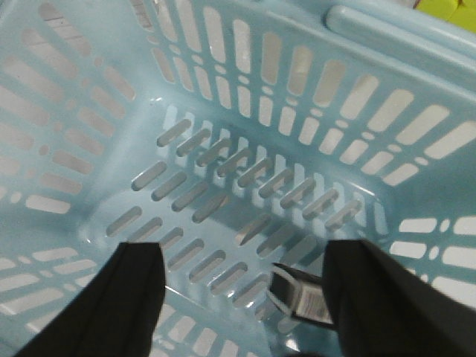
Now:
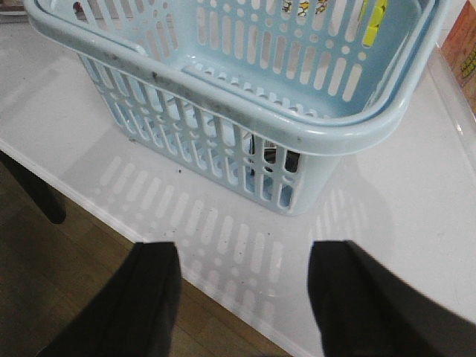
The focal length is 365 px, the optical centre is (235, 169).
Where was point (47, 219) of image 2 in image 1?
hidden
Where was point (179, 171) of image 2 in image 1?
hidden
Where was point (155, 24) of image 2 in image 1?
[91, 97]
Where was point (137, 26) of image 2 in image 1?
[60, 122]
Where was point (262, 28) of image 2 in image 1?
[258, 93]
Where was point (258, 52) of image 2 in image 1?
[254, 111]
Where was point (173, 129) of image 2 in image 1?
hidden
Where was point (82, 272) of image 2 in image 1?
hidden
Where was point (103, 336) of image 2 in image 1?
on the gripper
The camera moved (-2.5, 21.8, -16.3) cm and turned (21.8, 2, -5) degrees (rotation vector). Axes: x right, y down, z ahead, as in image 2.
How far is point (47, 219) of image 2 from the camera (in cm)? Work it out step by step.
Same point in image 1: hidden, so can't triangulate
Estimated depth ≈ 127.8 cm
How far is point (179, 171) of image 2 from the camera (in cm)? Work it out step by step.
Same point in image 1: hidden, so can't triangulate
Estimated depth ≈ 42.5 cm
